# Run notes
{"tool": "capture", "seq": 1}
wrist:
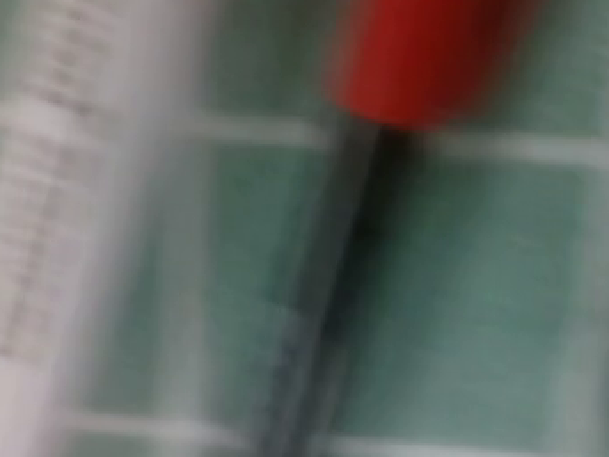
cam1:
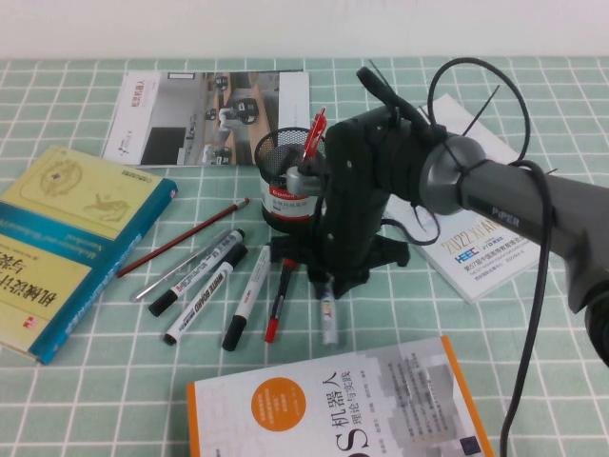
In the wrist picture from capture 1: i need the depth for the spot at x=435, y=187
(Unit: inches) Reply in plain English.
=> I'd say 4.9in.
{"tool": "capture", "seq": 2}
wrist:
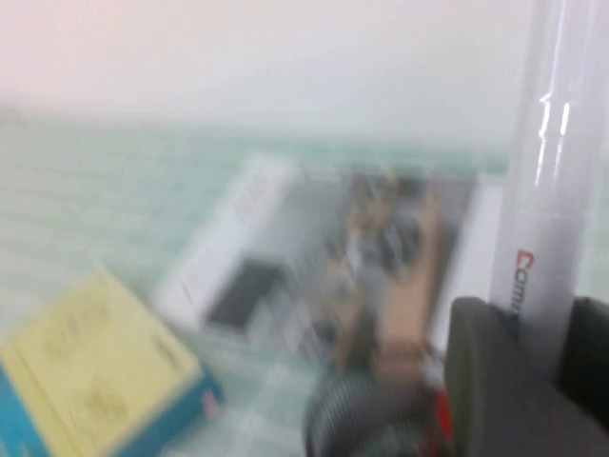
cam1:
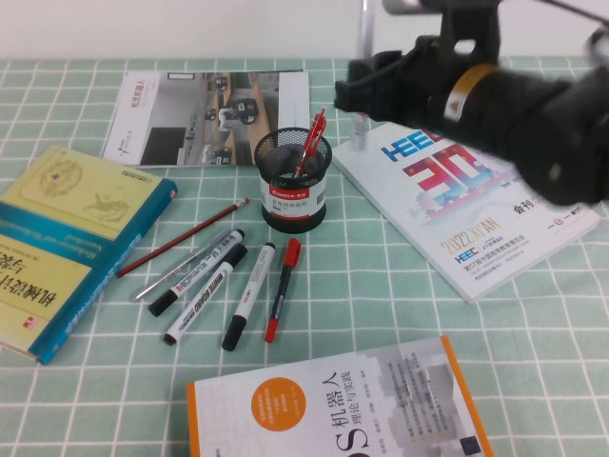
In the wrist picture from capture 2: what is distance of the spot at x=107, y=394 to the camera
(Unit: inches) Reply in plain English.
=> Maybe 16.7in.
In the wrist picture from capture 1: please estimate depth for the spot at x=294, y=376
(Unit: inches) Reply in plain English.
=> 5.4in, roughly.
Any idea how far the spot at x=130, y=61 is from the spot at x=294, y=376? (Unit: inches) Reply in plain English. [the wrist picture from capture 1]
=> It's about 1.7in.
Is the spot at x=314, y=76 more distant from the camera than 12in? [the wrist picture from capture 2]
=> yes
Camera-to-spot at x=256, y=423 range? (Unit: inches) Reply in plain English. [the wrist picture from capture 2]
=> 16.0in or so.
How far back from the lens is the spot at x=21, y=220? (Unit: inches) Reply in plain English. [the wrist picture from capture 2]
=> I'd estimate 26.7in.
